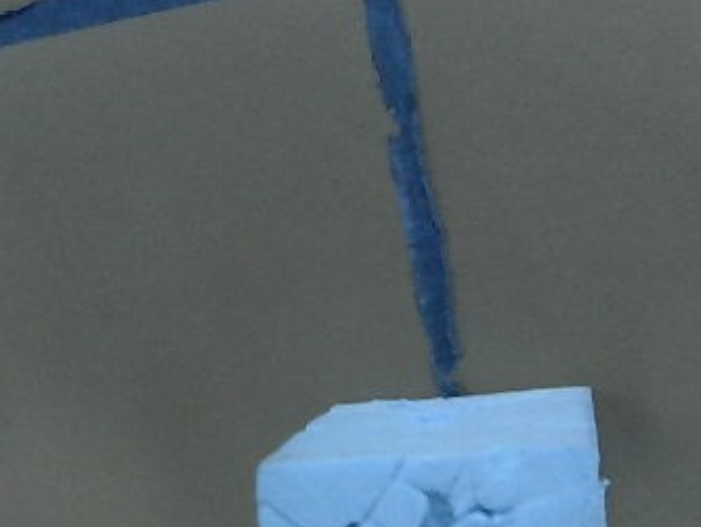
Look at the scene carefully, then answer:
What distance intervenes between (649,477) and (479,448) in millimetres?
72

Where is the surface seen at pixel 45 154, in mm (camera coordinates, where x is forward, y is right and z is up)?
(252, -77, 28)

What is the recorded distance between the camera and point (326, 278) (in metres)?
0.237

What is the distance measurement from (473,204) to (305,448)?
0.075 m

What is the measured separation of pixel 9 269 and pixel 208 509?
0.079 meters

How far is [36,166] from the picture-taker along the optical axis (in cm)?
25.3

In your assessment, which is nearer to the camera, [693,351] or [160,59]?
[693,351]

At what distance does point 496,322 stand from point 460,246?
2.0cm

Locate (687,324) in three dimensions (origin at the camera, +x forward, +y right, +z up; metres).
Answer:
(0.219, 0.077, -0.014)

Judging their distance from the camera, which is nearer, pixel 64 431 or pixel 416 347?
pixel 416 347

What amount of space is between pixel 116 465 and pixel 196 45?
10.6 cm

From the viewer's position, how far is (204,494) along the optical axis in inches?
9.64

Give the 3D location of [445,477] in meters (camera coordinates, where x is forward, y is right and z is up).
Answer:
(0.167, 0.016, -0.036)

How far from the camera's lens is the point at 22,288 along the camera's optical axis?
0.254 m

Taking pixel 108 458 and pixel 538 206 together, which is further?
pixel 108 458

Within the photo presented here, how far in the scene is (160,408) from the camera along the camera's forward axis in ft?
0.810

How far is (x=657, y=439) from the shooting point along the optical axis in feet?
0.725

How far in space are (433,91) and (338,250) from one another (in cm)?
4.5

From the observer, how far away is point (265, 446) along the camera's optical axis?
24.1cm

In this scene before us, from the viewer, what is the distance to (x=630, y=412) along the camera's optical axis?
0.222m

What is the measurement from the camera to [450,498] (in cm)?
16.7
